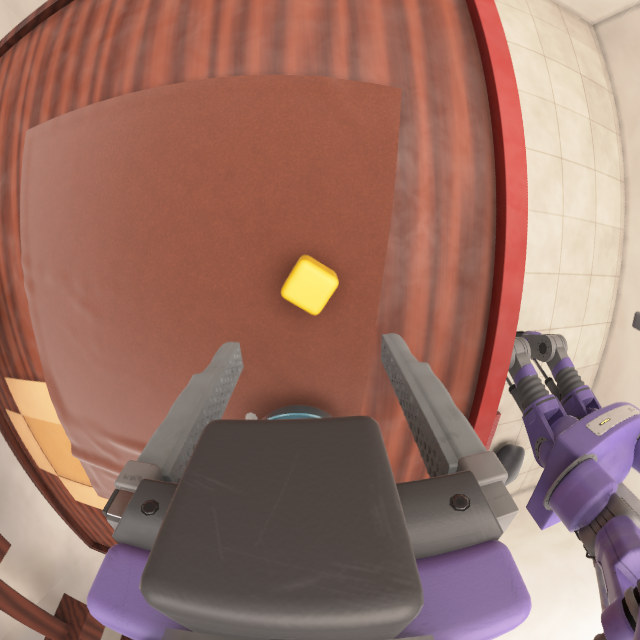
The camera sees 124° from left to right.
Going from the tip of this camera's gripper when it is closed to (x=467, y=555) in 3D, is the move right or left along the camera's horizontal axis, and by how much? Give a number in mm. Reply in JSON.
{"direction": "right", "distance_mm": 32}

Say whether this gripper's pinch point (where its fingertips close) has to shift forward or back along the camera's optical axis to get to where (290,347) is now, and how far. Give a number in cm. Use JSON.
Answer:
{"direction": "forward", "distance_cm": 22.1}

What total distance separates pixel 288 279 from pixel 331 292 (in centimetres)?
4.8

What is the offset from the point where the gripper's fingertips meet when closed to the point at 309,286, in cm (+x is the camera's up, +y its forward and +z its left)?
(5.3, 14.2, 0.6)

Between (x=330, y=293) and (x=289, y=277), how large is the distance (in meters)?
0.047

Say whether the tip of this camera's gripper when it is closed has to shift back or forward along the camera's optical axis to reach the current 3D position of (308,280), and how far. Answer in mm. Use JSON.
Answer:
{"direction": "forward", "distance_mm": 140}

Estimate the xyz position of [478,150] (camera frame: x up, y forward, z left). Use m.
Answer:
(0.223, 0.305, -0.209)

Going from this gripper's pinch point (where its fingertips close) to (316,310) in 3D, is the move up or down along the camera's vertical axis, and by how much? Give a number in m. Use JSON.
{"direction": "up", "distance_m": 0.028}

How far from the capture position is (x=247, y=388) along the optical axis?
1.345 ft

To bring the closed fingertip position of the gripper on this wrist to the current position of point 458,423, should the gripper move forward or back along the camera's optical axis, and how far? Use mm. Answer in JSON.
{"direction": "back", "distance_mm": 81}

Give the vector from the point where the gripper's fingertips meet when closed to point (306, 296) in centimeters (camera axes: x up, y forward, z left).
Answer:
(4.3, 14.5, 0.9)

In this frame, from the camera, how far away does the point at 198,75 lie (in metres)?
0.265

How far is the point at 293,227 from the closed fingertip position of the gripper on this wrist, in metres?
0.214

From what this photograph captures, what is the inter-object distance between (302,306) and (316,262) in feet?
0.173

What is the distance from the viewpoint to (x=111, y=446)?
0.460 meters

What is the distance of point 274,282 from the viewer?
0.359 meters

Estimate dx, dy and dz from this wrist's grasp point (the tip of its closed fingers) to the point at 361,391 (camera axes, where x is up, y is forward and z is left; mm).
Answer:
(-85, 245, -65)

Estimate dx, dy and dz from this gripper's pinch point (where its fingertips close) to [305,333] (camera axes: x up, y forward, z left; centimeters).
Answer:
(0.0, 21.5, 1.4)

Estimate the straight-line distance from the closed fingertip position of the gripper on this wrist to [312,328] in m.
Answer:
0.213

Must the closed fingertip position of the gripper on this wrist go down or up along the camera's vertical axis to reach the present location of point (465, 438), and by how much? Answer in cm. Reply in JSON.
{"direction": "down", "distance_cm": 1.9}
